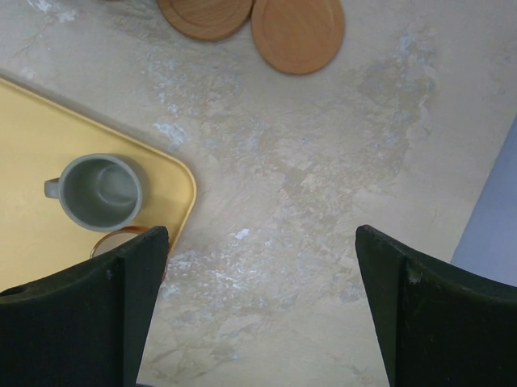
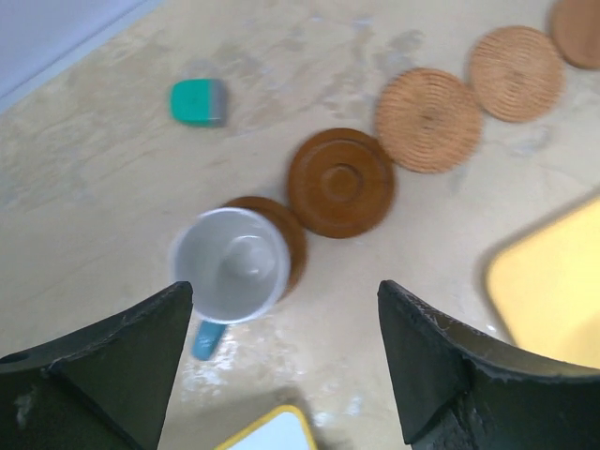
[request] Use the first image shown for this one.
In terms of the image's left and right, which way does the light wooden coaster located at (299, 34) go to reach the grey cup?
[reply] left
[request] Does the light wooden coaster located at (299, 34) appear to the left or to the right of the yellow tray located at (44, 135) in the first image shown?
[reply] right
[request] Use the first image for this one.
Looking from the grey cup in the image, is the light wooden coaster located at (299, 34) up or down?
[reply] up
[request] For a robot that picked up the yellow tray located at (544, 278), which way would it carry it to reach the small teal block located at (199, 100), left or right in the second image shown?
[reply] left
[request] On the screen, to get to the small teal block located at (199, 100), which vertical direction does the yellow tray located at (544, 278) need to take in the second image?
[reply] up
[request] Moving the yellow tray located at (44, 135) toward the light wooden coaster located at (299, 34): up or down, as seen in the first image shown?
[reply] up
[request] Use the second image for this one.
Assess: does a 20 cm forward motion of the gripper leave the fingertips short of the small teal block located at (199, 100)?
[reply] yes
